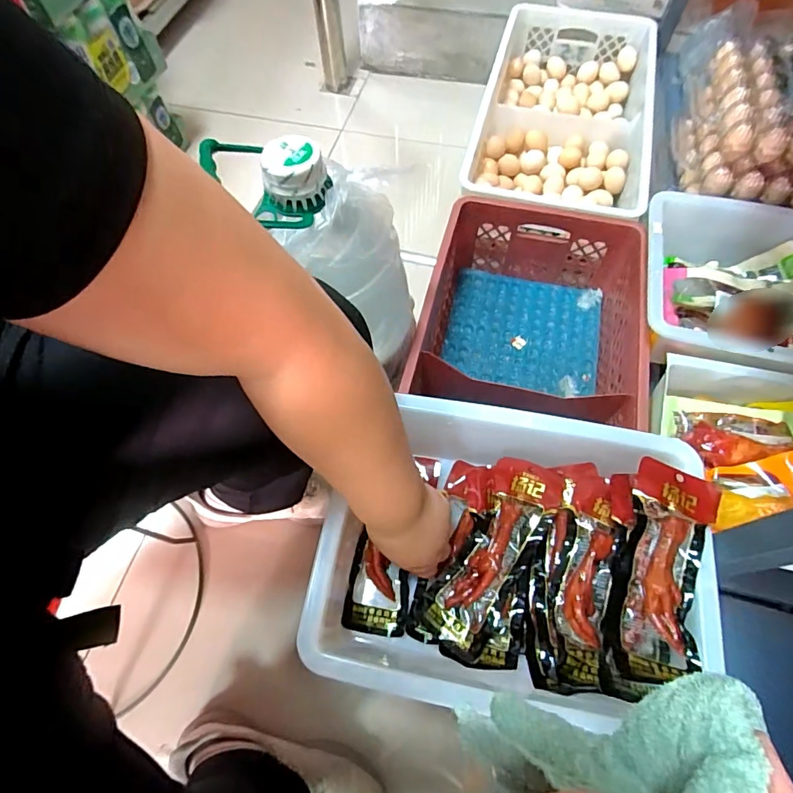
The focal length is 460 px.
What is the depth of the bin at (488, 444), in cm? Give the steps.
Edges: (314, 552), (720, 619)
Physical span: about 43.3 cm
Span in the image = sqrt((720 - 314)^2 + (619 - 552)^2) = 411 px
Depth = focal length * physical span / span in the image = 460 * 43.3 / 411 = 48.5 cm
